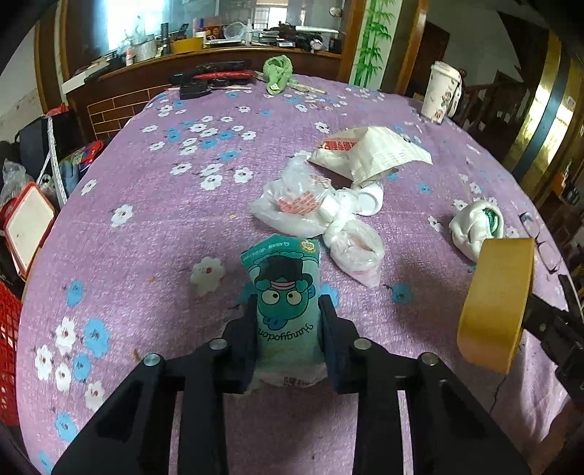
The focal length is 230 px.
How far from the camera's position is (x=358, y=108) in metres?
0.399

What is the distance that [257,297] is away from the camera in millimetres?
109

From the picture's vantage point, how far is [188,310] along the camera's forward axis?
0.401 feet

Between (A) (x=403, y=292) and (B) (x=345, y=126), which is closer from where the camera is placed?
(A) (x=403, y=292)

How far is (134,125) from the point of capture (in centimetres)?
26.2

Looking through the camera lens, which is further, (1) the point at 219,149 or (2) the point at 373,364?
(1) the point at 219,149

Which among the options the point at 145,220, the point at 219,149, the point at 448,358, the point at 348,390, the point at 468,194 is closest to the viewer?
the point at 348,390

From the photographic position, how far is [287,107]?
13.22 inches

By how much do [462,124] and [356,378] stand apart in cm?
375.7

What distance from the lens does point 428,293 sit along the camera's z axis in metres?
0.148

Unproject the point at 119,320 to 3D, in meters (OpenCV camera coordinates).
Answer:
(-0.110, 0.050, 0.107)

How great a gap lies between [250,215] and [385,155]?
0.110m

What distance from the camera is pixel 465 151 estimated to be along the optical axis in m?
0.373

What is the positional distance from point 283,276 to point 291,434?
0.088 metres

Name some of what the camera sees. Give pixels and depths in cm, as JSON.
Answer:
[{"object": "purple flowered tablecloth", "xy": [146, 219], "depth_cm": 15.9}, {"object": "teal tissue pack", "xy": [284, 292], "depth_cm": 10.6}, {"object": "white tumbler", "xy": [440, 93], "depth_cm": 40.0}, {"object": "torn paper packet", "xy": [372, 153], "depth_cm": 13.5}]

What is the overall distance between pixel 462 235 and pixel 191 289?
229 millimetres

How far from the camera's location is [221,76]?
37.8 centimetres

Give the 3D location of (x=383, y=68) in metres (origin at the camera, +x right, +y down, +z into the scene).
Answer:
(0.413, -0.780, 0.711)
